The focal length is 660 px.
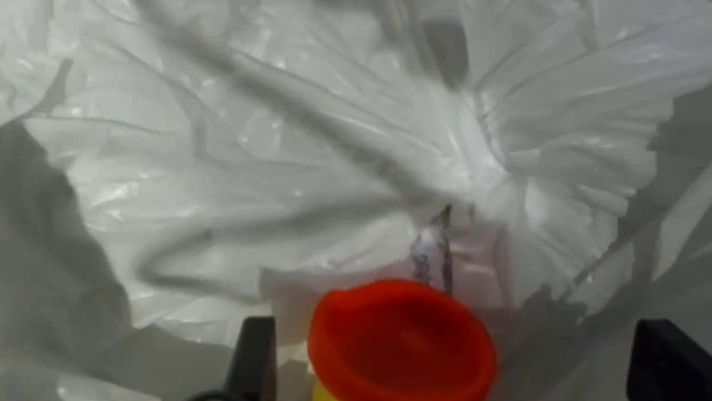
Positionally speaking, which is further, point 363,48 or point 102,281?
point 102,281

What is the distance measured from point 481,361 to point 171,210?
0.313 feet

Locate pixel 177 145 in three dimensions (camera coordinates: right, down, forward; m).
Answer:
(-0.048, -0.015, 0.179)

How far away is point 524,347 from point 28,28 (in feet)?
0.534

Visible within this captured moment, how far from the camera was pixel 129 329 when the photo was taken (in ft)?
0.654

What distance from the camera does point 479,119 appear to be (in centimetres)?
17.6

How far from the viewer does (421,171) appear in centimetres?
18.1

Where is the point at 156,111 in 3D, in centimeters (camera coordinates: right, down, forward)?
(-5.3, -2.3, 17.5)

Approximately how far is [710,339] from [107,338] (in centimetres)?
17.9

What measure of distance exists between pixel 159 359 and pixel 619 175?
0.146m

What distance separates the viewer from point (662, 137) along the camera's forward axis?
0.179m

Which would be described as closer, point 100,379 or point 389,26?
point 389,26

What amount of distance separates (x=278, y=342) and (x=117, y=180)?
67 mm

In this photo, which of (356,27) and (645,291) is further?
(645,291)

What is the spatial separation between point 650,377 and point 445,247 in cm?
6.3

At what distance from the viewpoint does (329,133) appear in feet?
0.582

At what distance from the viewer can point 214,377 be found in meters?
0.205

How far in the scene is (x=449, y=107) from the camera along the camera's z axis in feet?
0.574

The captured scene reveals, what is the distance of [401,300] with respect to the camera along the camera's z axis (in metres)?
0.185

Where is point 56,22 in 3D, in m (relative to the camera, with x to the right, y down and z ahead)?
(-0.074, -0.044, 0.164)

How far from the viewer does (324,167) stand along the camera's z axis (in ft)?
0.593
